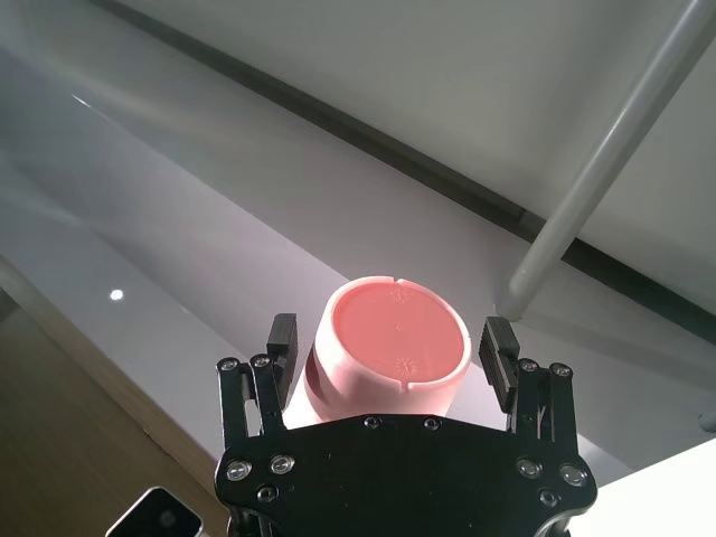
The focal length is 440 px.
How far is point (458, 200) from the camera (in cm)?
101.3
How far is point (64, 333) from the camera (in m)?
1.264
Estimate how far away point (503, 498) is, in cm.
9.9
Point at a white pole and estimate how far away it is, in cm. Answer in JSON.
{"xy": [689, 36], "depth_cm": 45.8}
